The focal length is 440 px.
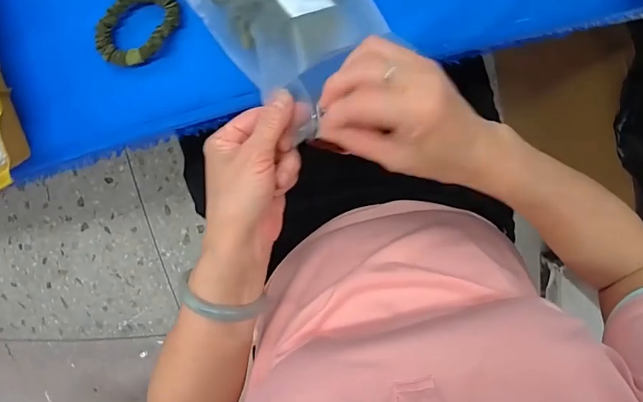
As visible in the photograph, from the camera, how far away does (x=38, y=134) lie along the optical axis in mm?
339

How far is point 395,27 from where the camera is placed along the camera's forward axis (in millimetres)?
322

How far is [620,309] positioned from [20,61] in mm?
550

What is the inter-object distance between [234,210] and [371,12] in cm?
16.8

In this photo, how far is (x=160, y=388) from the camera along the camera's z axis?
1.076 feet

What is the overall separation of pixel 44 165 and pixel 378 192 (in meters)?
0.426

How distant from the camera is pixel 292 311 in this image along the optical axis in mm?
367

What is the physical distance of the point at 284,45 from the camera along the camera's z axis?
0.909 ft

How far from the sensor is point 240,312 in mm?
326

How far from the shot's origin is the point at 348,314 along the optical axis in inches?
13.13

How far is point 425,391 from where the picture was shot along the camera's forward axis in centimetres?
22.5

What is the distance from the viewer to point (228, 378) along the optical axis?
33.4 centimetres

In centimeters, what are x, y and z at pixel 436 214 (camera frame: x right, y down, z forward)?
(10.4, 1.4, 39.3)

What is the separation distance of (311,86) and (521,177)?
0.163m

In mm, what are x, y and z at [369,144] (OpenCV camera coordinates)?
(31, -36, 283)

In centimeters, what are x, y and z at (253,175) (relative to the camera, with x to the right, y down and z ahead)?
(-4.5, -1.7, 29.3)
